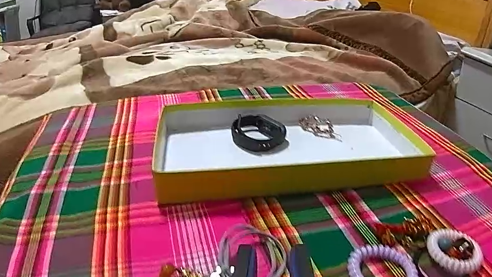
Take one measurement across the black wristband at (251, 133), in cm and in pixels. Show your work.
True size ≈ 6.1 cm
Edges: (231, 133), (286, 133)
Size in pixels = 286 − 231 = 55 px
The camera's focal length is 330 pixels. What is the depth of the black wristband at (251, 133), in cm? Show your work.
Depth = focal length × true size ÷ size in pixels = 330 × 6.1 ÷ 55 = 36.6 cm
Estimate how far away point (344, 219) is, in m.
0.275
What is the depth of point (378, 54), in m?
0.974
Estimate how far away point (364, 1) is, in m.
1.567
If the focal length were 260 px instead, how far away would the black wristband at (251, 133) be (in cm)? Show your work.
Depth = focal length × true size ÷ size in pixels = 260 × 6.1 ÷ 55 = 28.8 cm
